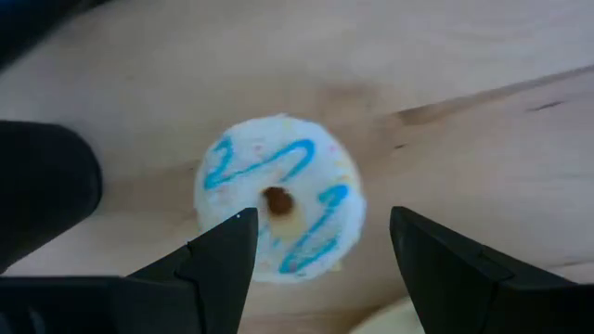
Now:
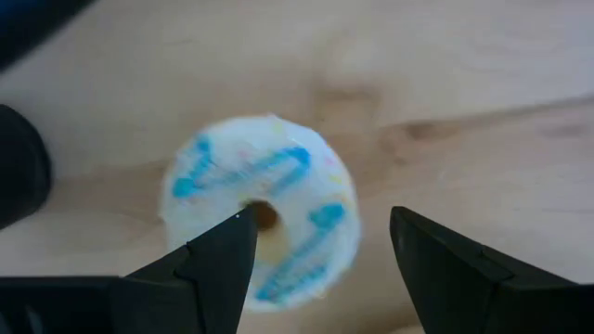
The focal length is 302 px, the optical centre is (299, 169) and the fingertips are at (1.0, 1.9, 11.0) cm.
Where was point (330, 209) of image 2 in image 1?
[336, 190]
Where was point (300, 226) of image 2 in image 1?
[311, 207]
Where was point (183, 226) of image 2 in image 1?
[212, 215]
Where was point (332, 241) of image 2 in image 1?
[341, 217]
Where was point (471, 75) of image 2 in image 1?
[455, 63]
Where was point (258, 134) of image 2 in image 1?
[270, 131]
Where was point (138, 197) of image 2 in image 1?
[175, 194]
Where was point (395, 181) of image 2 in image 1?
[394, 161]
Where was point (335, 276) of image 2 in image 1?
[347, 248]
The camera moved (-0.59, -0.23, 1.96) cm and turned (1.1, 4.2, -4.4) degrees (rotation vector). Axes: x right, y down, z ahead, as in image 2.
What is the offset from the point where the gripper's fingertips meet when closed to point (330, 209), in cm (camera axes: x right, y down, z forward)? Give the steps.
Same point in image 1: (336, 190)
Lens distortion: small
Without the rotation = (336, 190) rotated by (-1.1, -4.2, 4.4) degrees = (312, 198)
Shift in x = 312 - 330 = -18 px
Pixels from centre = 312 - 299 = 13 px
Depth = (focal length * move right - pixels from centre * move ahead) / shift = (302 * (-0.59) - 13 * 1.96) / (-18) = (-178.18 - 25.48) / (-18) = -203.66 / (-18) = 11.3 cm
Right of the camera = (x - centre x) * depth / focal length = (330 - 299) * 11.3 / 302 = 1.2 cm
Down from the camera = (y - centre y) * depth / focal length = (209 - 169) * 11.3 / 302 = 1.5 cm
Offset = (right, down, depth) - fingertips = (1.2, 1.5, 11.3) - (1.0, 1.9, 11.0) = (0.2, -0.4, 0.3) cm
Would the fingertips close on that exact spot? yes
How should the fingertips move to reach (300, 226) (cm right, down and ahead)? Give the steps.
Same point in image 1: (311, 207)
Lens distortion: small
Without the rotation = (311, 207) rotated by (-1.1, -4.2, 4.4) degrees = (286, 213)
Shift in x = 286 - 300 = -14 px
Pixels from centre = 286 - 299 = -13 px
Depth = (focal length * move right - pixels from centre * move ahead) / shift = (302 * (-0.59) - (-13) * 1.96) / (-14) = (-178.18 - (-25.48)) / (-14) = -152.7 / (-14) = 10.9 cm
Right of the camera = (x - centre x) * depth / focal length = (300 - 299) * 10.9 / 302 = 0.0 cm
Down from the camera = (y - centre y) * depth / focal length = (226 - 169) * 10.9 / 302 = 2.1 cm
Offset = (right, down, depth) - fingertips = (0.0, 2.1, 10.9) - (1.0, 1.9, 11.0) = (-1.0, 0.2, -0.1) cm
Would the fingertips close on that exact spot? yes
